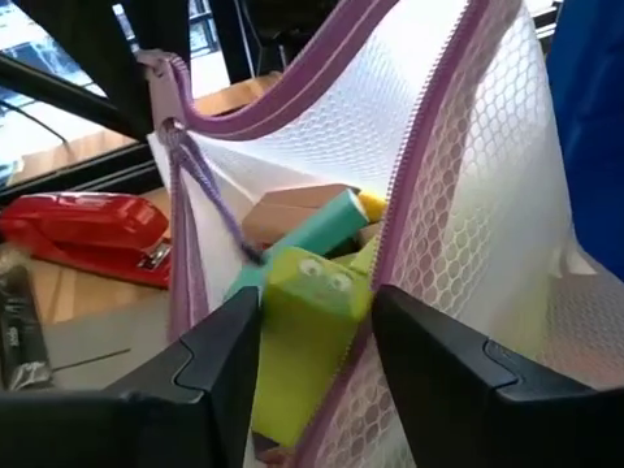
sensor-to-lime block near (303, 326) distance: 104 millimetres
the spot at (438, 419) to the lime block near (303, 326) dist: 39 millimetres
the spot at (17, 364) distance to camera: 256 millimetres
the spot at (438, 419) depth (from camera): 75 millimetres
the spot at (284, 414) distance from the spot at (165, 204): 298 millimetres
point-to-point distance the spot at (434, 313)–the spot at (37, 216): 324 millimetres
